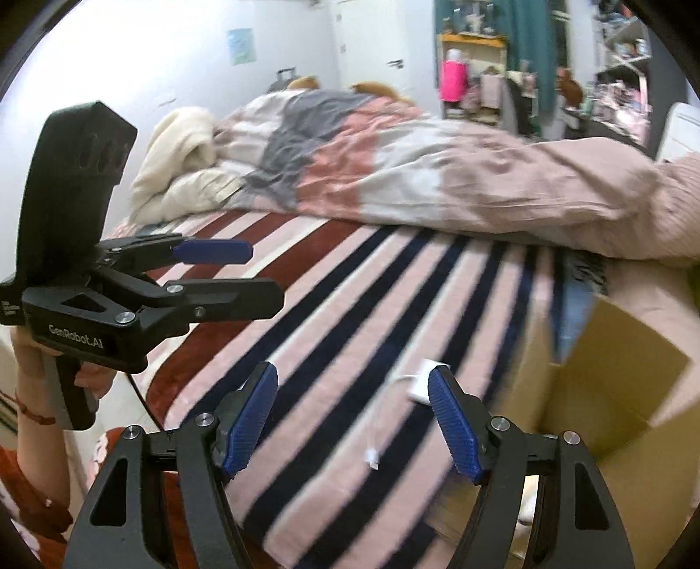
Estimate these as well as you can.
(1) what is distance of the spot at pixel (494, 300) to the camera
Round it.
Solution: It's roughly 36 centimetres from the lens.
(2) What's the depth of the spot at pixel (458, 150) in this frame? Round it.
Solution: I'd estimate 43 centimetres.
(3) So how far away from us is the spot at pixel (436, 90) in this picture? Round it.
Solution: 210 centimetres or so.
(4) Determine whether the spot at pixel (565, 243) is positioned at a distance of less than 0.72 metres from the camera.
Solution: yes
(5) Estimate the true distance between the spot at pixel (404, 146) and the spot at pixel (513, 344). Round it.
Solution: About 41 centimetres, straight-line.
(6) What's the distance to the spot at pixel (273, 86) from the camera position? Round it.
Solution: Estimated at 179 centimetres.
